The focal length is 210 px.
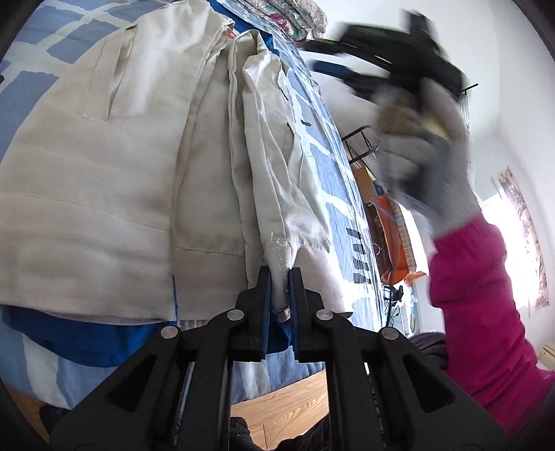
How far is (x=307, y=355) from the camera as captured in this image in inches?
2.48

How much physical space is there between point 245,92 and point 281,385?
284mm

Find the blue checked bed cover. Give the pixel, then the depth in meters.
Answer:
[323, 163], 0.428 meters

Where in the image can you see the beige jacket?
(121, 167)

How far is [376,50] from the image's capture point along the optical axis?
125 mm

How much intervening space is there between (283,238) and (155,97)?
16.8 cm

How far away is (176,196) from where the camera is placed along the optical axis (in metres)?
0.130

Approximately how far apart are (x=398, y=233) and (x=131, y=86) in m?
1.808

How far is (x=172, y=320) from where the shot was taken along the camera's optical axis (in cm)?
10.2

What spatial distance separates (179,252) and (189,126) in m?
0.104

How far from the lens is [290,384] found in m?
0.153

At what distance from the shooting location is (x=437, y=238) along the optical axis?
153 mm

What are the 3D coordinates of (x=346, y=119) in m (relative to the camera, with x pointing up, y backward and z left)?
(1.139, -2.160, -0.753)

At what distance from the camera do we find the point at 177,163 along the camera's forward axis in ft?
0.453

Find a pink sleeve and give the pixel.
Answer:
(486, 312)

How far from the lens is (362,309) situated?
1.015ft

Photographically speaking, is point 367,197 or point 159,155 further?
point 367,197

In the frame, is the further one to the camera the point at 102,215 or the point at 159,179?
the point at 159,179

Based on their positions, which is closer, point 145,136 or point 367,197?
point 145,136

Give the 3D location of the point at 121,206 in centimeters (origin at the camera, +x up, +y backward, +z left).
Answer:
(0.8, -10.4, 9.7)
